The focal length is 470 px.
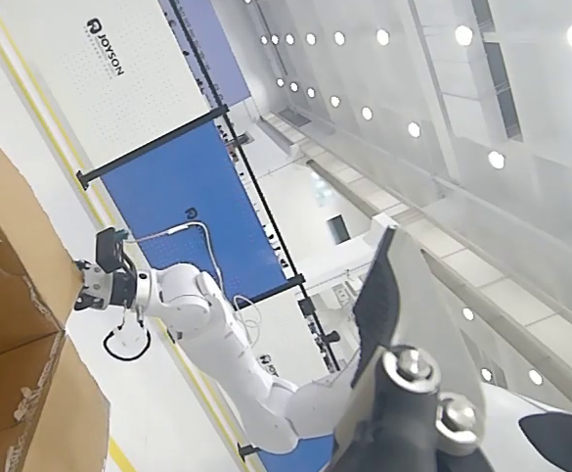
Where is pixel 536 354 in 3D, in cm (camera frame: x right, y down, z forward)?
(291.4, 140.1, 642.8)

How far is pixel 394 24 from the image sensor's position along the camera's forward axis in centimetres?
711.8

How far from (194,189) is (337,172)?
536.4 centimetres

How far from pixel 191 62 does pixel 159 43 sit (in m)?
0.241

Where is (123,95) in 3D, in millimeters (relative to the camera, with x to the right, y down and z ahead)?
(-1038, -924, 2904)

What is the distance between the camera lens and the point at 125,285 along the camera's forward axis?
72.5 cm

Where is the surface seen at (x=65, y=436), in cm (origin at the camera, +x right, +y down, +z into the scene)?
(-21.6, 20.3, 43.8)

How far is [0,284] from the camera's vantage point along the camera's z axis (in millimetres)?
489

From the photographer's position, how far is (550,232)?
6616 mm

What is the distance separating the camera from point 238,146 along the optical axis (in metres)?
3.181

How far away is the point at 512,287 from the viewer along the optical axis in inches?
278.39

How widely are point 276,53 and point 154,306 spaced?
8.308 m

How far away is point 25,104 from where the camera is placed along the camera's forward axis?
8.814 feet

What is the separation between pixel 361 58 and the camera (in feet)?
26.543

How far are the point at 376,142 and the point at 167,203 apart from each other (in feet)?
20.039

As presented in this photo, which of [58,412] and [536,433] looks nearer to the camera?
[58,412]

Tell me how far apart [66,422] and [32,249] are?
20.8 cm

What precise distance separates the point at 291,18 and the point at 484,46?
3341 millimetres

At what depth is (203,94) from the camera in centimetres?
303.8
